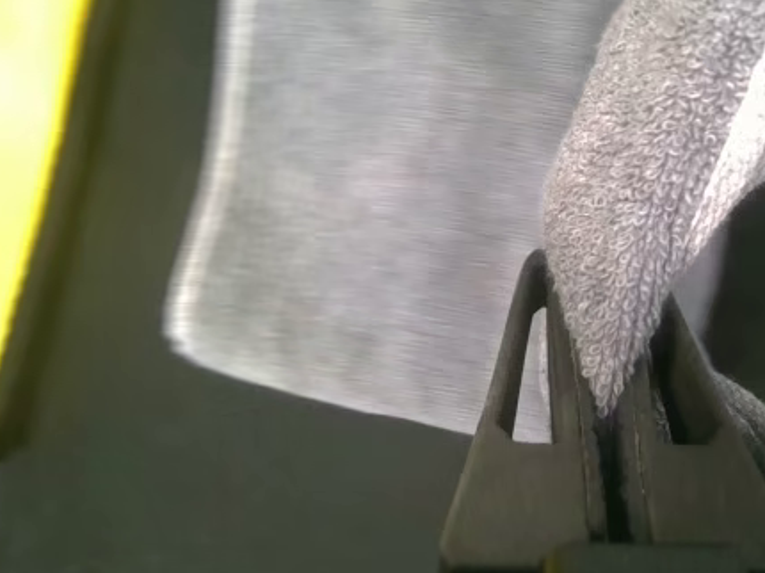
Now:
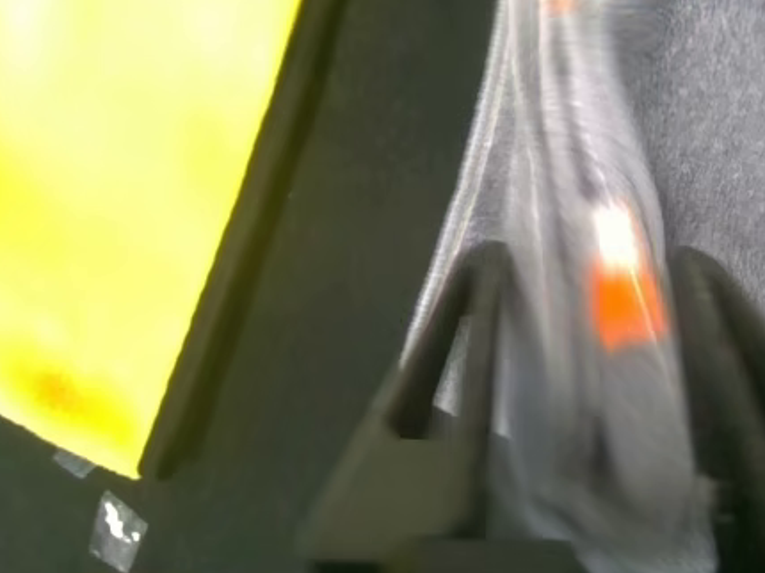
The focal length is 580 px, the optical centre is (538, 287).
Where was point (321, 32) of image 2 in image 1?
[96, 81]
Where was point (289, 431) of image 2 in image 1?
[103, 408]
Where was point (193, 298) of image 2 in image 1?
[9, 305]
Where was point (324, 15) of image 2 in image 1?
[98, 67]
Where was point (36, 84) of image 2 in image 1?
out of view
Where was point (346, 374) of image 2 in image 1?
[146, 355]
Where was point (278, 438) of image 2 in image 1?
[95, 416]
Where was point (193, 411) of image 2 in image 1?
[19, 402]
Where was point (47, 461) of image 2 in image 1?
out of view
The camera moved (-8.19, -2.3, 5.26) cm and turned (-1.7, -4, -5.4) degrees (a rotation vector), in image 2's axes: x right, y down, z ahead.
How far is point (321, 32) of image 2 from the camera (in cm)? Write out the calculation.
In image 1: (96, 81)
Lens distortion: small
With the camera's turn undone = (96, 81) rotated by (1.7, 4, 5.4) degrees = (173, 34)
Parallax in x = 173 − 321 = -148 px
Pixels from centre = 173 − 538 = -365 px
Depth = (focal length × move right − pixels from centre × move ahead) / parallax = (580 × (-8.19) − (-365) × 5.26) / (-148) = (-4750.2 − (-1919.9)) / (-148) = -2830.3 / (-148) = 19.1 cm
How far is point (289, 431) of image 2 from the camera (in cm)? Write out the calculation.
In image 1: (103, 408)
Lens distortion: small
With the camera's turn undone = (103, 408) rotated by (1.7, 4, 5.4) degrees = (157, 347)
Parallax in x = 157 − 289 = -132 px
Pixels from centre = 157 − 538 = -381 px
Depth = (focal length × move right − pixels from centre × move ahead) / parallax = (580 × (-8.19) − (-381) × 5.26) / (-132) = (-4750.2 − (-2004.06)) / (-132) = -2746.14 / (-132) = 20.8 cm
